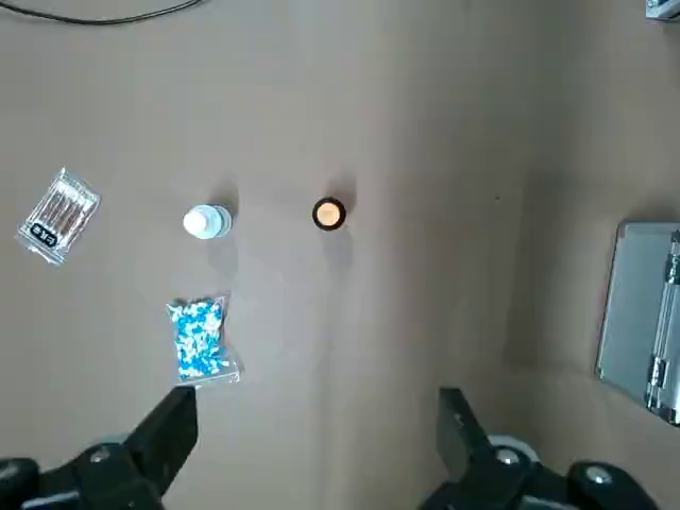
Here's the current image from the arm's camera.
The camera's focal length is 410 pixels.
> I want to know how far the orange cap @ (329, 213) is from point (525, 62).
0.372 m.
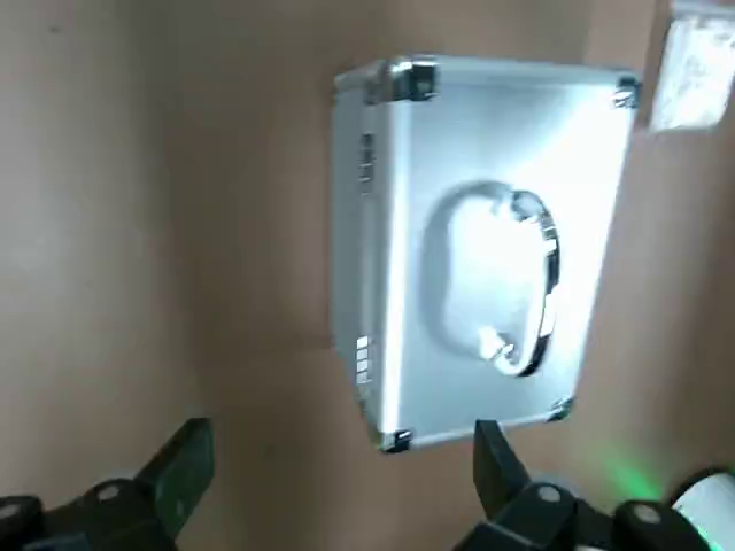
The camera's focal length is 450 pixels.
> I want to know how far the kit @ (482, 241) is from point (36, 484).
0.444 m.
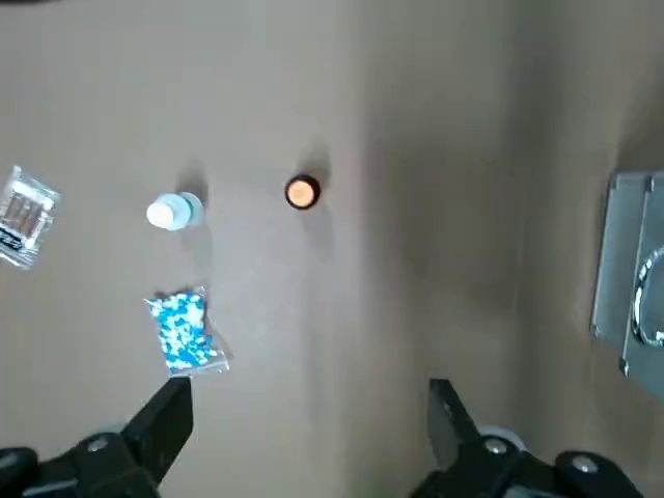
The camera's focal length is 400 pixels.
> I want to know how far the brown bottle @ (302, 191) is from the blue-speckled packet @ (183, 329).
0.287 m.
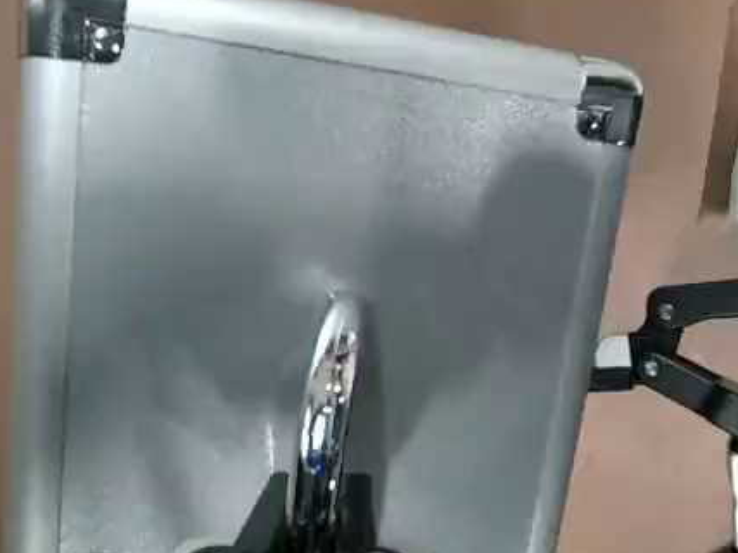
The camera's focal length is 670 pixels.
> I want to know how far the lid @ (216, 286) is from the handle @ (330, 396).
0.042 m.
